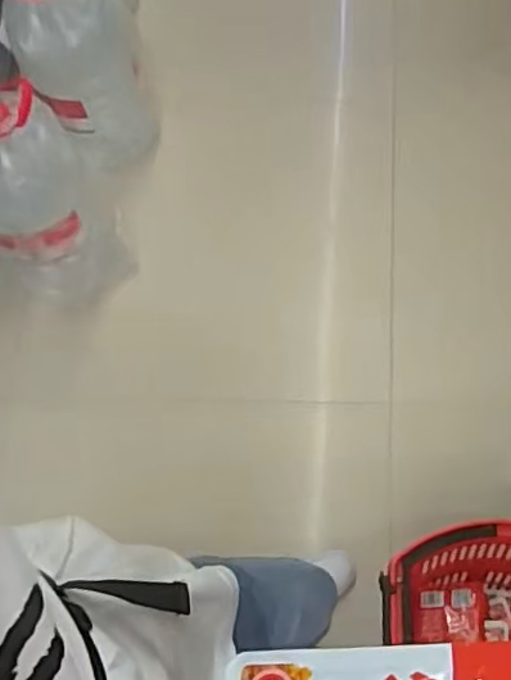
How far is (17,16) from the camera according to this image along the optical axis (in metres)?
1.62

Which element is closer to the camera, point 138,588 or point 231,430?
point 138,588

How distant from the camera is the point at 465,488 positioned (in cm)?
144.8

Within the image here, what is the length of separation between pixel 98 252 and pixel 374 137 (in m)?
0.84

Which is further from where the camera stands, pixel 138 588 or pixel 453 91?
pixel 453 91

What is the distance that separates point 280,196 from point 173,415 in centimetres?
72.6

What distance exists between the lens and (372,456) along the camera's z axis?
150.9 cm

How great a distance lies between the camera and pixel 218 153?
2.11 meters

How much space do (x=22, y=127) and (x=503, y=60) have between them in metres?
1.21

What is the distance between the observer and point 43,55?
166.9 centimetres

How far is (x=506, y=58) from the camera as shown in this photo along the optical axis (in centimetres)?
202.9

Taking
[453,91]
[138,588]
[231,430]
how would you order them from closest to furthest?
[138,588], [231,430], [453,91]

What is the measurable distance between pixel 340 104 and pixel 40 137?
891 millimetres

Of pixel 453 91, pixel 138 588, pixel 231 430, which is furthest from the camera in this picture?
pixel 453 91

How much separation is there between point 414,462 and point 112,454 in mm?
608

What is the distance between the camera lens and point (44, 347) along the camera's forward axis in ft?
6.00

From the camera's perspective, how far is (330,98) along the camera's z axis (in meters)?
2.15

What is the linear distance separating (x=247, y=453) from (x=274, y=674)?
119.5cm

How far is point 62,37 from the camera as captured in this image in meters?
1.64

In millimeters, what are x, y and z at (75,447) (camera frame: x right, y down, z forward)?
(-347, 218, 1514)

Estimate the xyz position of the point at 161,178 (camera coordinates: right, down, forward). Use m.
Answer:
(-0.225, -0.383, 2.084)

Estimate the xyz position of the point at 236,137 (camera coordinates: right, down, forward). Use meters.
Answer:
(-0.034, -0.499, 2.134)
